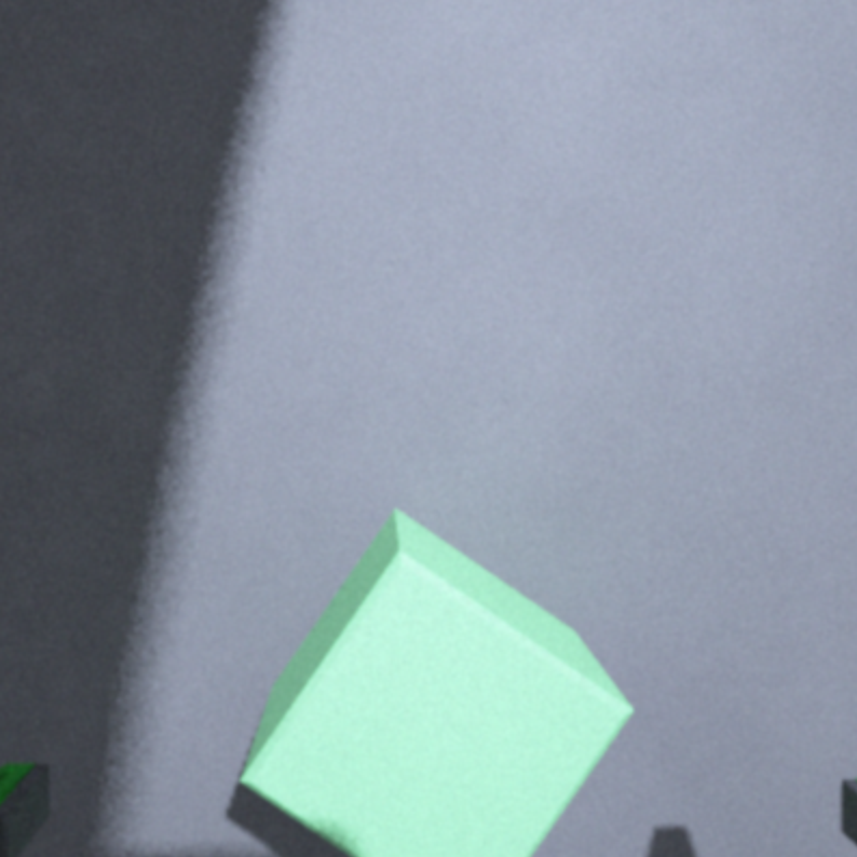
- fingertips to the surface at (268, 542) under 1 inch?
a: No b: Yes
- a
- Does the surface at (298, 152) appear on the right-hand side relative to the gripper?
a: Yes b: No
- b
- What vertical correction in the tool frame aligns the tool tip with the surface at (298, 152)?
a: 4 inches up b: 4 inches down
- a
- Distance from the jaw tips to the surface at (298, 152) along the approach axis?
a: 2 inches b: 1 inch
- a
